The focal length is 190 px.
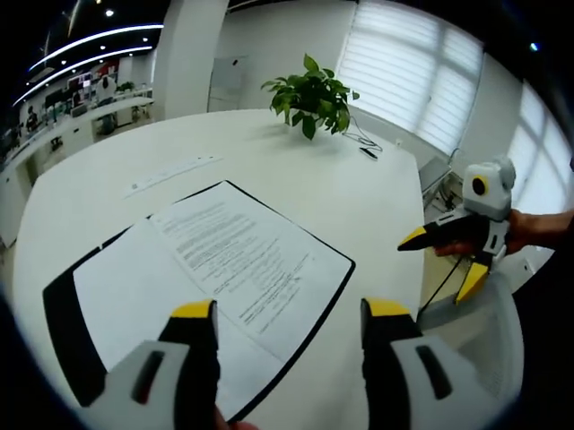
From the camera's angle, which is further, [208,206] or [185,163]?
[185,163]

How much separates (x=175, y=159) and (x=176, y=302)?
1.361 feet

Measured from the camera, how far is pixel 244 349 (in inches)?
6.28

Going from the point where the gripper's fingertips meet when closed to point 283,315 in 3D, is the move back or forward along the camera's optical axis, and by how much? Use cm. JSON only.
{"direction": "forward", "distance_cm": 8.6}

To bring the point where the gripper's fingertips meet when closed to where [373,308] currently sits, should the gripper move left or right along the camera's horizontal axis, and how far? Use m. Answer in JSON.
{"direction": "right", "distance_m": 0.044}

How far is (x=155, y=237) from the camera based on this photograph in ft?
0.781

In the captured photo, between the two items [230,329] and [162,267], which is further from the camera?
[162,267]

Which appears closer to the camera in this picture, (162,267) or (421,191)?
(162,267)

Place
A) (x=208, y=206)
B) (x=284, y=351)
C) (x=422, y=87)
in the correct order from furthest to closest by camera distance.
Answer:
(x=422, y=87), (x=208, y=206), (x=284, y=351)

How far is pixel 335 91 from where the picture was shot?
0.662m

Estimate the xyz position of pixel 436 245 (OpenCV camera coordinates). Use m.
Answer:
(0.211, 0.045, 0.208)

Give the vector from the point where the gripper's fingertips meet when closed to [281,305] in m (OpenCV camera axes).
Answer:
(-0.013, 0.051, 0.097)

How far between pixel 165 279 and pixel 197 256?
5.8 cm

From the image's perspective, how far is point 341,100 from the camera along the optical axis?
70.0 cm

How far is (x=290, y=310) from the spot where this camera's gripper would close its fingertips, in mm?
109

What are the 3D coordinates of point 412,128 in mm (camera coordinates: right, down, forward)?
(1451, -1019, 1714)

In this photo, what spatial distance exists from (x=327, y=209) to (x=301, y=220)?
8.2 centimetres

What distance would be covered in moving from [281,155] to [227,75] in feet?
10.085

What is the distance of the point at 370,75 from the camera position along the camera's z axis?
1.659 meters

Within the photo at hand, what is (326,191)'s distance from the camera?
465 millimetres

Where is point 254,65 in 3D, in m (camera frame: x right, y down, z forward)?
(-0.547, -2.350, 2.262)

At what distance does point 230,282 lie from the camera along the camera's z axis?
22.0 centimetres

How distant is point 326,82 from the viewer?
2.194ft

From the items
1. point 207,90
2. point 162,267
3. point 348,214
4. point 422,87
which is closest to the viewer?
point 162,267

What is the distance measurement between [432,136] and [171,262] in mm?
2507

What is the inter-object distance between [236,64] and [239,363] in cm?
350.1

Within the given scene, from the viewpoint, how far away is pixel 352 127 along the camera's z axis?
1.481 metres
